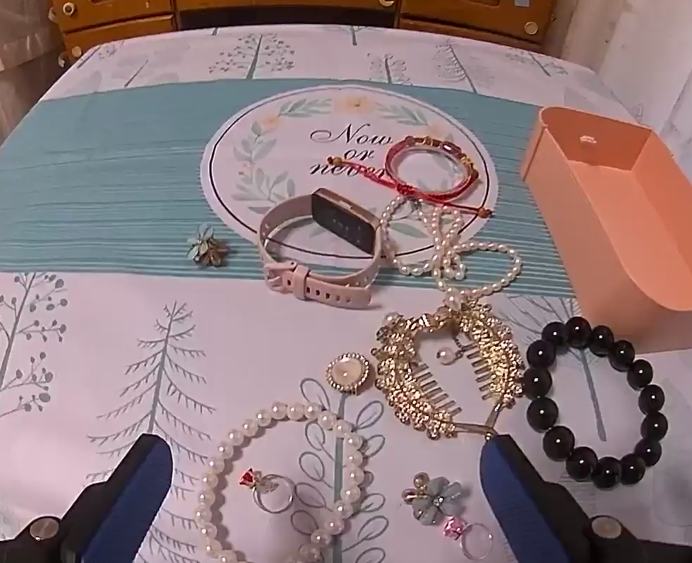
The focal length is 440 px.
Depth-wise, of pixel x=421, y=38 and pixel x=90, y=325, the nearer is pixel x=90, y=325.
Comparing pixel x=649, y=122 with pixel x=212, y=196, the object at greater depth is pixel x=649, y=122.
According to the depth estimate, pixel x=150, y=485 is four inches from the camera.
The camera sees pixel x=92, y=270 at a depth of nine inches.
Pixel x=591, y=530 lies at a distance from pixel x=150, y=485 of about four inches.
